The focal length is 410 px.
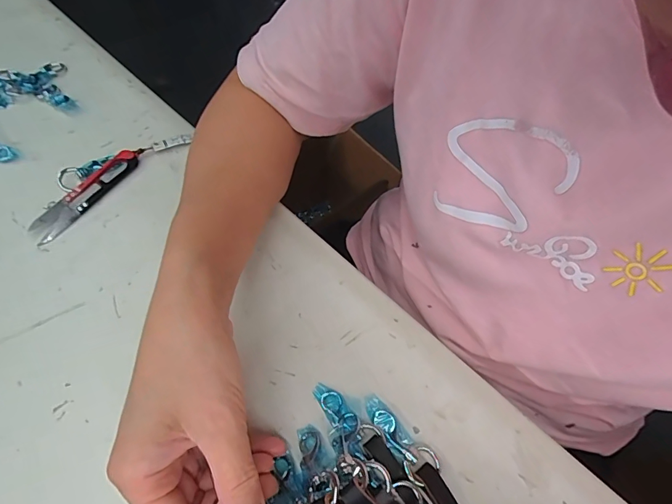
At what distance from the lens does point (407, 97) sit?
276 mm

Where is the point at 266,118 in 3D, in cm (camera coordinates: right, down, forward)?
(-5.4, -10.5, 32.0)

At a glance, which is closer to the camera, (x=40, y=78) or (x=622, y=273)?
(x=622, y=273)

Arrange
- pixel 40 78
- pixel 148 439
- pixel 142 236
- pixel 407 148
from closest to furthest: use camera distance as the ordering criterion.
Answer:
pixel 148 439, pixel 407 148, pixel 142 236, pixel 40 78

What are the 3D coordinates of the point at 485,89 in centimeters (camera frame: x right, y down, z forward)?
(8.3, -9.1, 22.8)

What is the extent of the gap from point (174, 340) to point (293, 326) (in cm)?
10.8

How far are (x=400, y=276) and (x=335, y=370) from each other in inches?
5.69

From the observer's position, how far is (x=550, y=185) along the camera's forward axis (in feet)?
0.747

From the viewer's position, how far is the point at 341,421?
25.6 cm

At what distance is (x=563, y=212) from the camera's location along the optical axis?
22.6 cm

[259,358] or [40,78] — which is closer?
[259,358]

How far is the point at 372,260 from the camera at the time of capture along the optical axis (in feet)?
1.518

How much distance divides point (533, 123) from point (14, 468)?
0.367m

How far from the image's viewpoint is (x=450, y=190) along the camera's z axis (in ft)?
0.879

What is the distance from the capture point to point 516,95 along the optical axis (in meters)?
0.220

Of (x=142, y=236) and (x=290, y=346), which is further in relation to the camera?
(x=142, y=236)

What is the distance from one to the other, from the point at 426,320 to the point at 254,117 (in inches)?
9.06

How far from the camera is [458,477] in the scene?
9.83 inches

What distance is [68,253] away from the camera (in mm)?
326

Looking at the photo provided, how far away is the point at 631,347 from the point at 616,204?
8.9 centimetres

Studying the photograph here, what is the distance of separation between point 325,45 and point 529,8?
0.416 ft

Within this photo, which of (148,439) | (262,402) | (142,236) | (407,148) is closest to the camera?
(148,439)

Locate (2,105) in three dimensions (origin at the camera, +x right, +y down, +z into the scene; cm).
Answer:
(-33.6, -14.7, 41.0)
